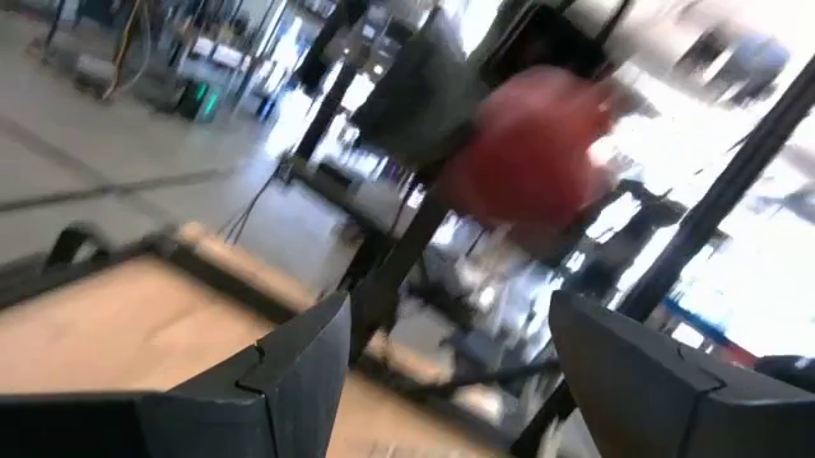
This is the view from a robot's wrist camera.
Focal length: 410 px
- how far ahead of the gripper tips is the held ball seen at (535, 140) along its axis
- 11mm or so.
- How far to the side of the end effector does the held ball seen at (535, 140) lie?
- Close to 22mm to the right.
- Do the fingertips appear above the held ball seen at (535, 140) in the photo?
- No.
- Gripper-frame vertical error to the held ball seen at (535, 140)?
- It's 42mm up.
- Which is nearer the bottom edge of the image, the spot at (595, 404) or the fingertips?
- The spot at (595, 404) is nearer the bottom of the image than the fingertips.
